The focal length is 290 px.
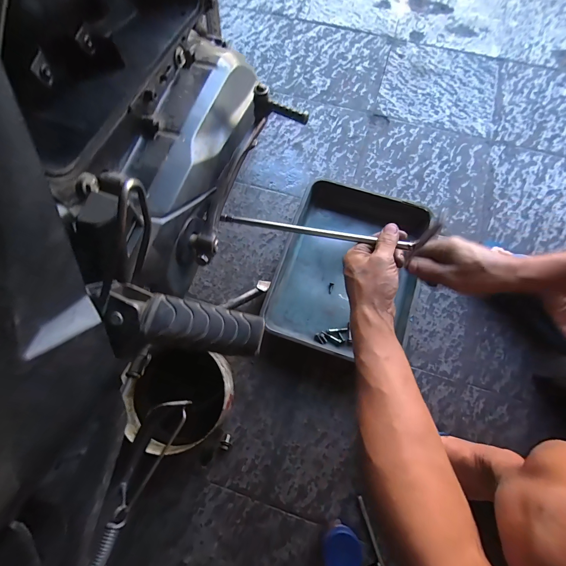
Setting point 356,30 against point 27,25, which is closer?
point 27,25

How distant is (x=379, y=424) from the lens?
28.7 cm

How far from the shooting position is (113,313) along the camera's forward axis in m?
0.193

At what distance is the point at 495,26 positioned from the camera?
2.730 feet

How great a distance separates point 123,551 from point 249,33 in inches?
48.51

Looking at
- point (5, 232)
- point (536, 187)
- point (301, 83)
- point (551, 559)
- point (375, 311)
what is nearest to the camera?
point (5, 232)

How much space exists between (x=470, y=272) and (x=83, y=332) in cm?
40.2

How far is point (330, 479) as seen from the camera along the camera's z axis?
50.5 cm

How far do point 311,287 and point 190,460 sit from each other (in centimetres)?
38.9

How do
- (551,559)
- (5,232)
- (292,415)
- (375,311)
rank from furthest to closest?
1. (292,415)
2. (375,311)
3. (551,559)
4. (5,232)

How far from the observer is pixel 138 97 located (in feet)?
0.889

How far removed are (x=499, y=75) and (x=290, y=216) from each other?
27.57 inches

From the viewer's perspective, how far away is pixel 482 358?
1.845ft

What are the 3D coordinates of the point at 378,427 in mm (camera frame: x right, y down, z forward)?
(94, 142, 287)

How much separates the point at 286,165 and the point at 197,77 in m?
0.404

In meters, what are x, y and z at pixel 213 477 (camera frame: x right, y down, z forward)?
(-0.121, 0.336, 0.504)

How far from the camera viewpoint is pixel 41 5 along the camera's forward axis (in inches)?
8.43

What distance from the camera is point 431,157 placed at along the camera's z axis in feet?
2.307

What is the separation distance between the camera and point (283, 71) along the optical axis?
80.1 cm

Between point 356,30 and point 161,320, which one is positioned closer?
point 161,320

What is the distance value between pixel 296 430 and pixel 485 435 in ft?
1.121

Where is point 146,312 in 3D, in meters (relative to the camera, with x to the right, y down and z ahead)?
(-0.092, 0.020, 0.196)

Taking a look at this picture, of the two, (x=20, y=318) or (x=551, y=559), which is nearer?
(x=20, y=318)
